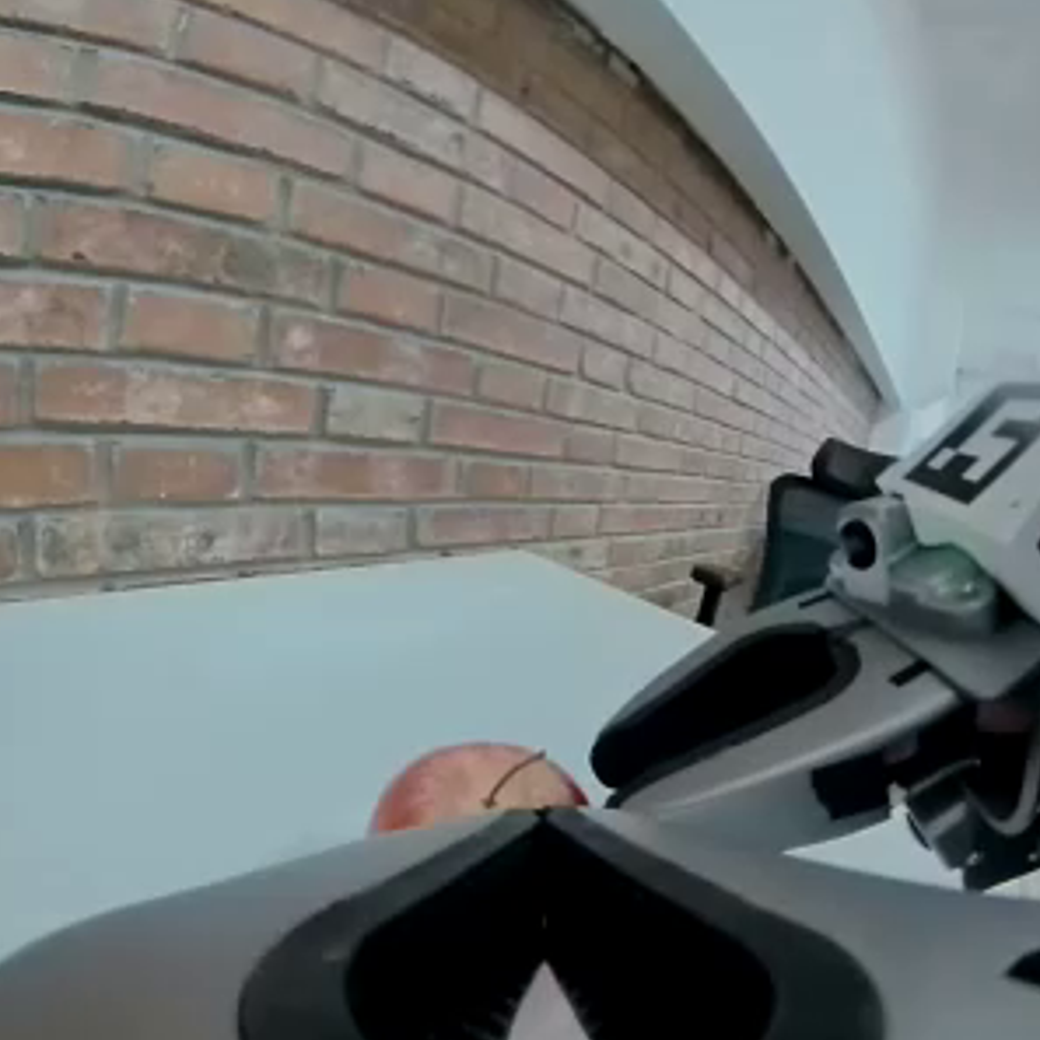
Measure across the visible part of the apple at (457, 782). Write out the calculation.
Real span: about 5.7 cm
Endpoints: (381, 793), (558, 768)
Apparent span = sqrt((558 - 381)^2 + (793 - 768)^2) = 179 px
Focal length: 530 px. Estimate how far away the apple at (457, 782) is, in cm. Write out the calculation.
Distance = focal length * real span / apparent span = 530 * 5.7 / 179 = 16.9 cm
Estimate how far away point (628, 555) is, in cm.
96.1
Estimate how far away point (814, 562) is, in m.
1.277
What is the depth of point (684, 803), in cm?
12.4
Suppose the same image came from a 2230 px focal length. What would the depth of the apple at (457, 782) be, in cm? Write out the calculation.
Distance = focal length * real span / apparent span = 2230 * 5.7 / 179 = 71.0 cm
